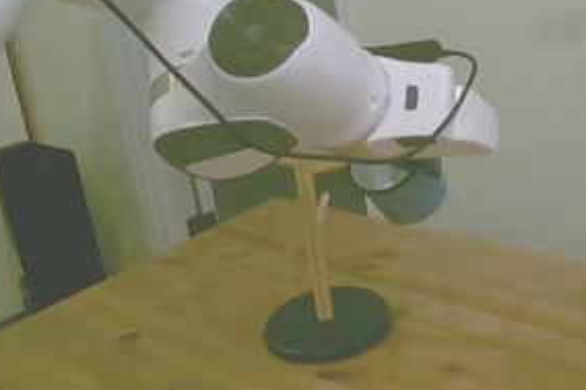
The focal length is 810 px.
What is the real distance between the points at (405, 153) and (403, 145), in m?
0.074
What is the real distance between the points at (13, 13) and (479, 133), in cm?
36.1
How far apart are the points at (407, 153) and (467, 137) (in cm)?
8.2
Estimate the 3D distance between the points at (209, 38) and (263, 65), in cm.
5.0
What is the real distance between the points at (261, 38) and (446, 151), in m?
0.232
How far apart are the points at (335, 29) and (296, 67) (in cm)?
4.8
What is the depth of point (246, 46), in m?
0.542
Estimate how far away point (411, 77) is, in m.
0.657
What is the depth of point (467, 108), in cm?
66.9
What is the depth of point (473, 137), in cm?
66.6
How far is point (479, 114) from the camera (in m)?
0.679
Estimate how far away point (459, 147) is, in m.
0.698
